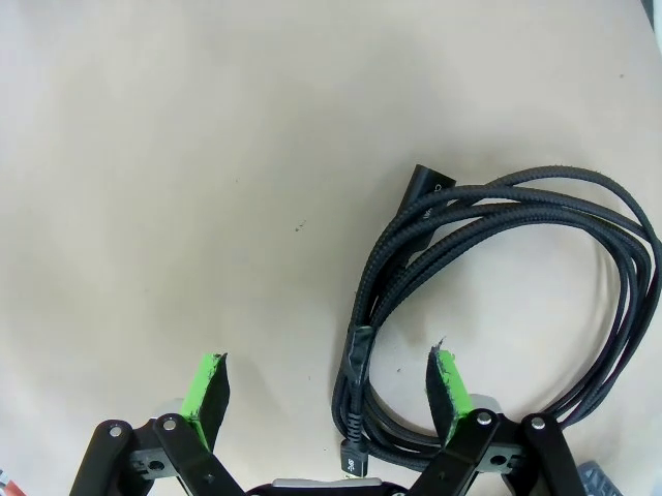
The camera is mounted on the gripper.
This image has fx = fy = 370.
From this vantage point, how far off is the surface at (274, 75)? Give it in millimeters. 133 mm
How far into the scene is the surface at (551, 367), counting from the camera? Give it in millimeters. 179 mm
Give me the range from the camera to the surface at (335, 323). Give it in millimeters. 165 mm
distance camera the surface at (640, 119)
Give it in millimeters. 138 mm
